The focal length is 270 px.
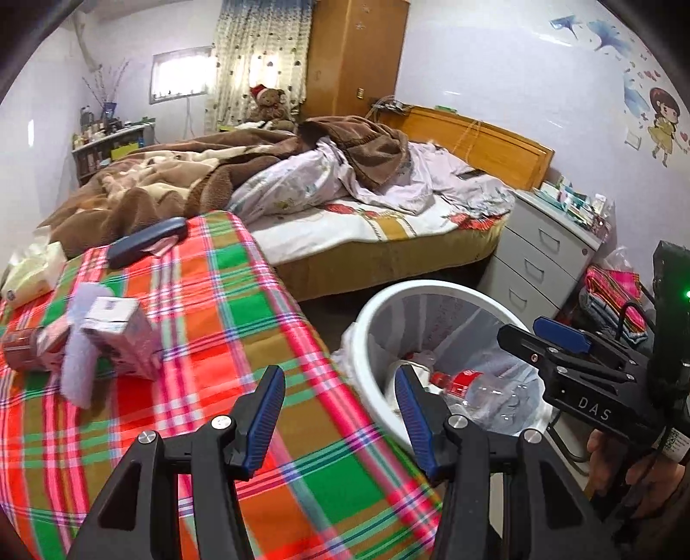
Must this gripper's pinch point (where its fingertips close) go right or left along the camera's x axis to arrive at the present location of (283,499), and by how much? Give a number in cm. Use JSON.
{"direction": "left", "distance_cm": 3.9}

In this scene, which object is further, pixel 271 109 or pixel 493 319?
pixel 271 109

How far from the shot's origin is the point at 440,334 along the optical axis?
377 millimetres

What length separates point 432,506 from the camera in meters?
0.143

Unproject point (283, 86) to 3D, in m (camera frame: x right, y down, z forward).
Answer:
(-0.550, -2.049, 1.859)

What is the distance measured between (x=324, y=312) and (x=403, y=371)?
76.0 centimetres

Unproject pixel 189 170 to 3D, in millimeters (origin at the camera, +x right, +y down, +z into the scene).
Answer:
(-472, -410, 652)

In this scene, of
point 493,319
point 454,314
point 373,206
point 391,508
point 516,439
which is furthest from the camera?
point 373,206

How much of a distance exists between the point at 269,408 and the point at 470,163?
1624mm

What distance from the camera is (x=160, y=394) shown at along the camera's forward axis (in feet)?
0.585

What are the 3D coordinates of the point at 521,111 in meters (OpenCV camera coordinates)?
(0.990, -1.056, 0.918)

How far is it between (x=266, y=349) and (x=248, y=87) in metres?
2.648

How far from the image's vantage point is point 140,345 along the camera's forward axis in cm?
16.4

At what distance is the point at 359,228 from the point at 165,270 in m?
0.505

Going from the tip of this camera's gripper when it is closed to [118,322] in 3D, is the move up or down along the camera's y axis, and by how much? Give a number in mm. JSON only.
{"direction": "up", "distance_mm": 20}

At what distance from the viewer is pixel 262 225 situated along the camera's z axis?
2.084ft

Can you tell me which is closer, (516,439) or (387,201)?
(516,439)

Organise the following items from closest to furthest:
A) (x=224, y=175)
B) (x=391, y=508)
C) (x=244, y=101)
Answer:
1. (x=391, y=508)
2. (x=224, y=175)
3. (x=244, y=101)

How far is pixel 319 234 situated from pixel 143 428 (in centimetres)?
56.9

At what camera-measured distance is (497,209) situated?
947 millimetres

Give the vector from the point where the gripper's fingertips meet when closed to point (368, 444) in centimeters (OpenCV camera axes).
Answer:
(2.0, 7.3, 4.9)

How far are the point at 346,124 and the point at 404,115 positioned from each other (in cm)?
109.7

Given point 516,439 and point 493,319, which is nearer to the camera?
point 516,439

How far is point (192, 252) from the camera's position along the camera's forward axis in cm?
33.3

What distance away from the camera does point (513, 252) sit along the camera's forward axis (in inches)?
35.04

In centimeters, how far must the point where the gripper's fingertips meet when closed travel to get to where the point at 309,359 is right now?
10.7

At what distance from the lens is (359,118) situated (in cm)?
102.1
